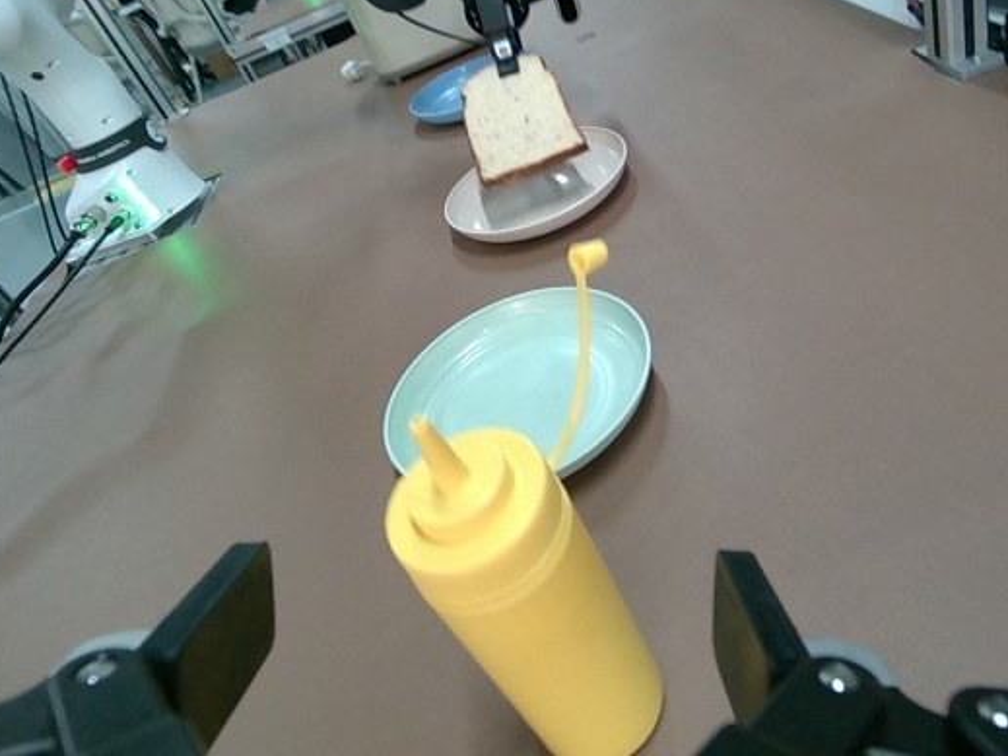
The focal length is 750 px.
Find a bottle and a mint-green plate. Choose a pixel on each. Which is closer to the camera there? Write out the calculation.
Bottle: at (488, 533), depth: about 24.5 cm
Mint-green plate: at (500, 368), depth: about 57.0 cm
Compare the depths: 24.5 < 57.0
Closer: bottle
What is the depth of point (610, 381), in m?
0.52
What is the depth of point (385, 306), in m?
0.72
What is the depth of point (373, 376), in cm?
63.8
